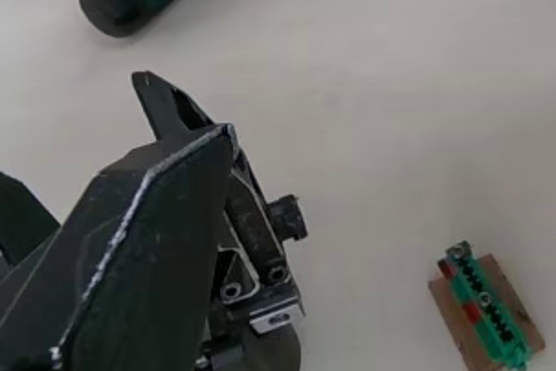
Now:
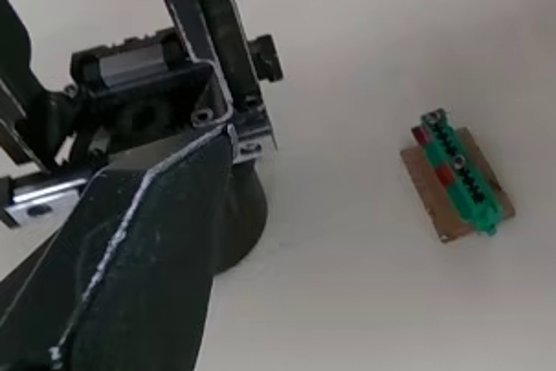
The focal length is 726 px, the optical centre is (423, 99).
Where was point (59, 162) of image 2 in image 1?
hidden
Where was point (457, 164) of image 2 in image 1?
[484, 301]
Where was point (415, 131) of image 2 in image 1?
[441, 264]
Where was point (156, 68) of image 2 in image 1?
hidden
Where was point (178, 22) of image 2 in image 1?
hidden
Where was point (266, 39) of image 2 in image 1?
[289, 200]
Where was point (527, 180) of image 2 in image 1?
[555, 308]
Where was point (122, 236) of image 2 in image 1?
on the gripper
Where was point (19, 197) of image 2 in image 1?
out of view
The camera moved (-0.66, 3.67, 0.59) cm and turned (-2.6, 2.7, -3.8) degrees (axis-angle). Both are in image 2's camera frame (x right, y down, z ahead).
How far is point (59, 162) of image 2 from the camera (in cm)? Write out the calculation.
Same point in image 1: hidden, so can't triangulate
Depth: about 19.7 cm
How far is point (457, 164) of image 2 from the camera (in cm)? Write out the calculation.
Same point in image 1: (484, 301)
Lens distortion: small
Without the rotation = (484, 301) rotated by (2.6, -2.7, 3.8) degrees = (437, 268)
Parallax in y = 268 - 164 = 104 px
Pixels from centre = 268 - 99 = 169 px
Depth = (focal length * move down - pixels from centre * move ahead) / parallax = (726 * 3.67 - 169 * 0.59) / 104 = (2664.42 - 99.71) / 104 = 2564.71 / 104 = 24.7 cm
